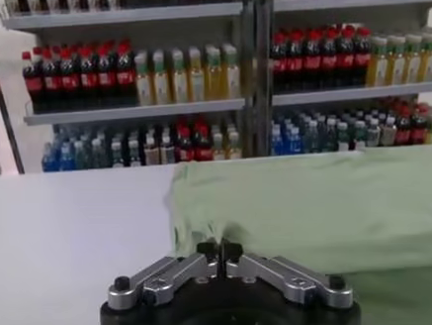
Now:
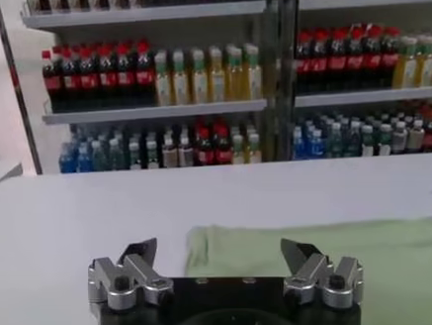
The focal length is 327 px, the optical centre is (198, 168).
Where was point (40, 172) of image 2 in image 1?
[22, 172]
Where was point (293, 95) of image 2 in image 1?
[270, 94]
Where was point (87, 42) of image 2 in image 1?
[68, 43]
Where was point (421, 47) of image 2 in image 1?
[392, 47]
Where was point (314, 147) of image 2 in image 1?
[292, 144]
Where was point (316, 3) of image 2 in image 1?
[291, 5]
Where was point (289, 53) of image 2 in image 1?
[265, 52]
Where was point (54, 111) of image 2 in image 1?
[36, 112]
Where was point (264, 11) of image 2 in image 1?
[241, 13]
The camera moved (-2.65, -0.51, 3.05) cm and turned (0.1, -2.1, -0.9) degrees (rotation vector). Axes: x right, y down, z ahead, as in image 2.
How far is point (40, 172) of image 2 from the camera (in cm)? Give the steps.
Same point in image 1: (22, 172)
Lens distortion: small
Corrected for the turn = (22, 172) rotated by (-0.1, 2.1, 0.9) degrees = (37, 170)
Parallax in x = 37 − 40 = -3 px, too small to triangulate
Depth ≈ 129.6 cm
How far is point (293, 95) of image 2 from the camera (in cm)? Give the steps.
Same point in image 1: (270, 94)
Lens distortion: small
Corrected for the turn = (270, 94) rotated by (-0.1, 2.1, 0.9) degrees = (284, 95)
Parallax in x = 284 − 293 = -9 px, too small to triangulate
Depth ≈ 116.4 cm
